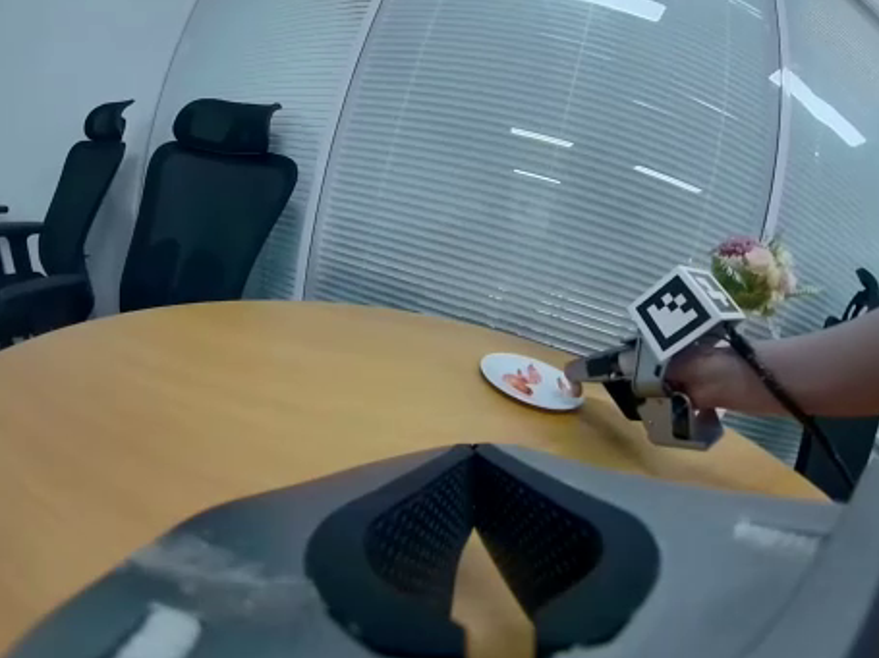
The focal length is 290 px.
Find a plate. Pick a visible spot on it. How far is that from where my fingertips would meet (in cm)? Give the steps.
Where the fingertips would meet: at (481, 426), depth ≈ 11.0 cm
Plate: at (532, 377), depth ≈ 40.6 cm
Forward = object depth - fingertip depth = 40.6 - 11.0 = 29.6 cm
Right of the fingertips ≈ 9.4 cm
Down from the fingertips ≈ 7.0 cm
Straight-line distance = sqrt(forward^2 + right^2 + down^2) = sqrt(29.6^2 + 9.4^2 + 7.0^2) = 31.8 cm
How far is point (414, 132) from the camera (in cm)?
62.6
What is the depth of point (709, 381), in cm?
20.8
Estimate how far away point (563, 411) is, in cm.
33.9
